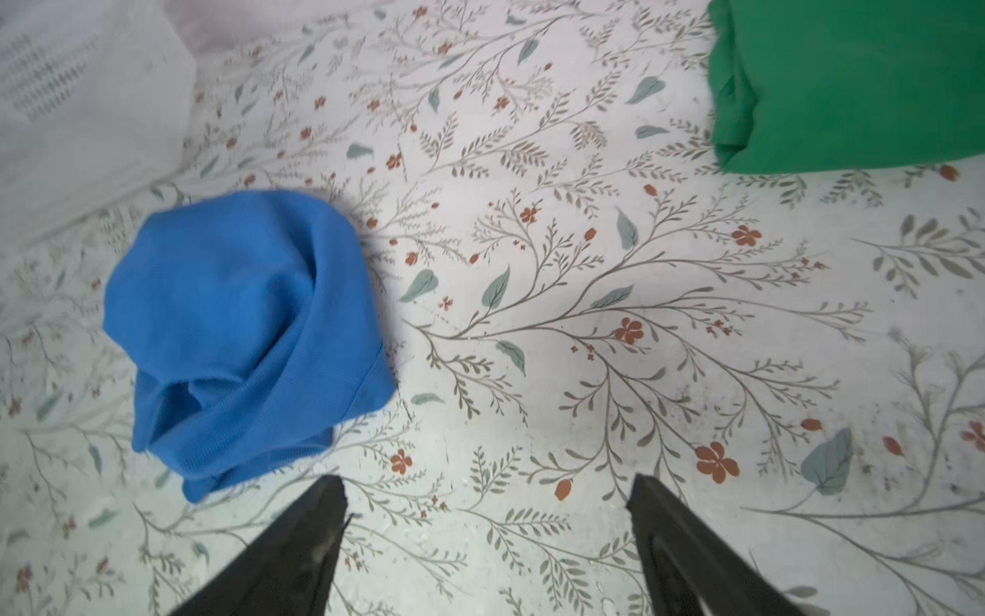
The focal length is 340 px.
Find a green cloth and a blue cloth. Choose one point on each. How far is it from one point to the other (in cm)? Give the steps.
Green cloth: pixel (849, 84), depth ~ 18.0 cm
Blue cloth: pixel (241, 309), depth ~ 21.7 cm
Gap across the image ~ 36.4 cm
Depth gap = 21.7 - 18.0 = 3.7 cm
Total distance = sqrt(gap across the image**2 + depth gap**2) = sqrt(36.4**2 + 3.7**2) = 36.6 cm
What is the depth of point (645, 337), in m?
0.207
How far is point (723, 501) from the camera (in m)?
0.171
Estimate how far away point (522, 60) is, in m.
0.315
